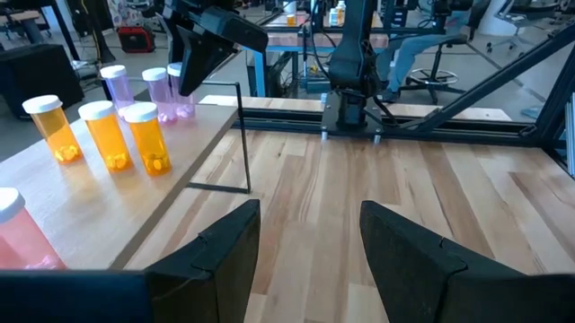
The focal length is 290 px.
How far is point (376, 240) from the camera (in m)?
0.09
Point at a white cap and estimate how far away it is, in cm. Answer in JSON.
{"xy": [40, 104], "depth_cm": 25.8}
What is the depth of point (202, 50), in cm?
30.7
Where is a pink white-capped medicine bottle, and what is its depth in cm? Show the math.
Location: (154, 75)
Edges: (153, 68), (165, 123)
Size in pixels = sqrt((165 - 153)**2 + (123 - 68)**2) = 56 px
Physical size ~ 6.5 cm
Depth = focal length * physical size / size in pixels = 290 * 6.5 / 56 = 33.7 cm
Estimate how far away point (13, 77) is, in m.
2.36
